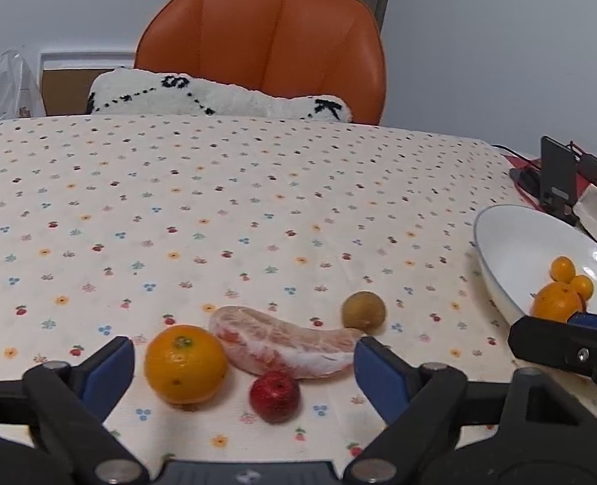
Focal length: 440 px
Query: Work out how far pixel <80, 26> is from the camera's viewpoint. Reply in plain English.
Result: The distance from the camera to pixel <80, 26> is 1322 millimetres.
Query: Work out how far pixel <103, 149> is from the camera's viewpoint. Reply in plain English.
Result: The distance from the camera to pixel <103, 149> is 382 millimetres.
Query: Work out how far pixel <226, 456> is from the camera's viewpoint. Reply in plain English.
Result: The distance from the camera to pixel <226, 456> is 180 millimetres.
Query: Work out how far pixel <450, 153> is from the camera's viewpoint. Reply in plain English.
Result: The distance from the camera to pixel <450, 153> is 558 millimetres.
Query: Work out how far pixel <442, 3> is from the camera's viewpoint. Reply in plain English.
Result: The distance from the camera to pixel <442, 3> is 1333 millimetres.
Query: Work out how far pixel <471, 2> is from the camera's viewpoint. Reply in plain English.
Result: The distance from the camera to pixel <471, 2> is 1202 millimetres.
